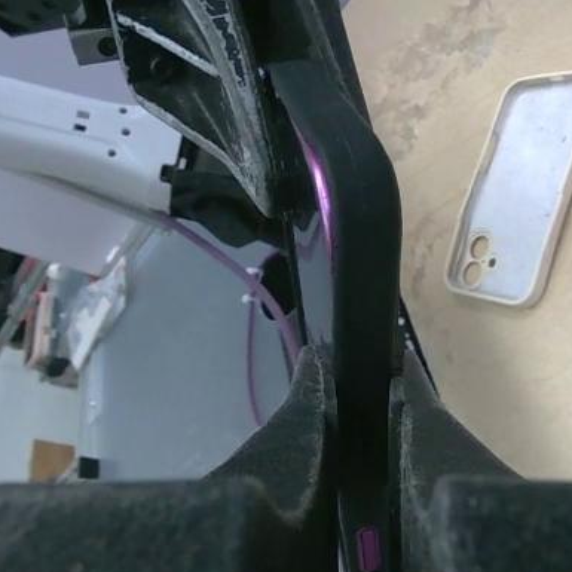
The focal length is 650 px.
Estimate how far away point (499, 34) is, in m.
0.475
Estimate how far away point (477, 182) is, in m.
0.444
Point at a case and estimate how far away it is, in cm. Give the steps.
Position in the image: (523, 187)
Edges: (486, 300), (558, 72)
Apparent size = sqrt((558 - 486)^2 + (300 - 72)^2) = 239 px
Real size: about 15.6 cm
Depth = focal length * real size / apparent size = 650 * 15.6 / 239 = 42.4 cm
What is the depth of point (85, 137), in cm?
44.0
